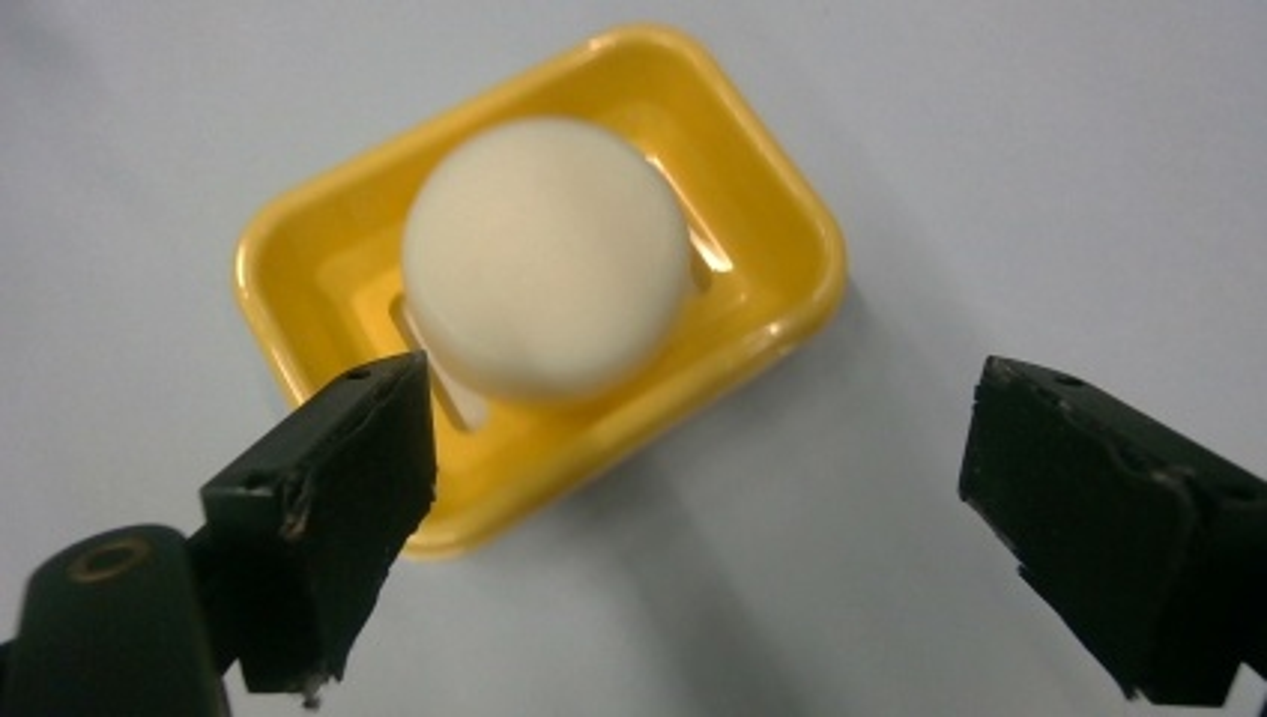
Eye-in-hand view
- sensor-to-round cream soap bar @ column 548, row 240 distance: 0.139 m
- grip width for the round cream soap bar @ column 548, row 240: 0.062 m
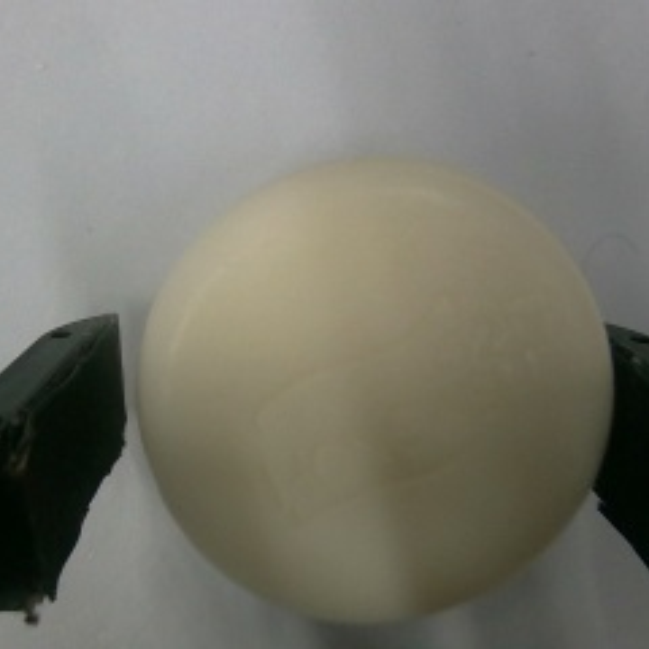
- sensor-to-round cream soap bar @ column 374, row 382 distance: 0.075 m
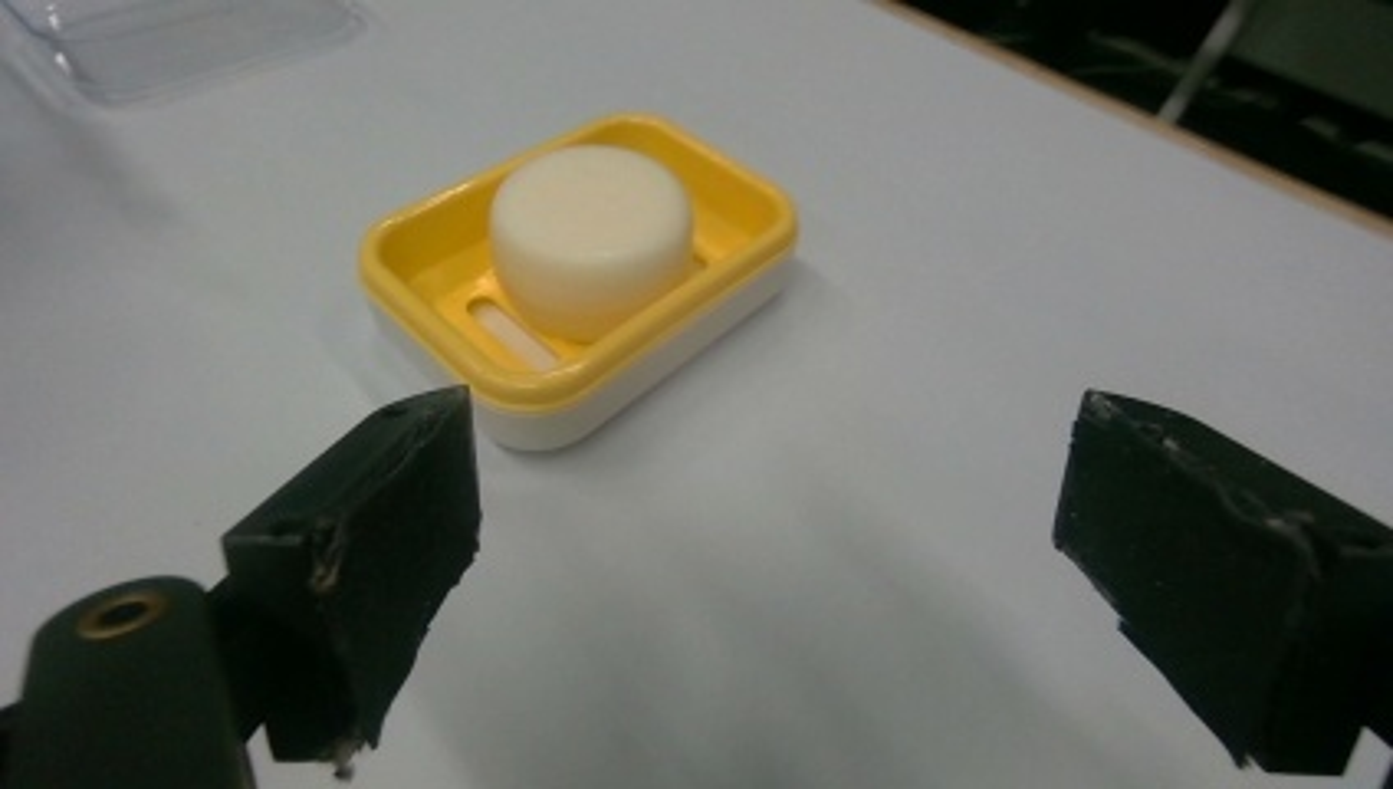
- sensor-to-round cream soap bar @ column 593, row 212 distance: 0.219 m
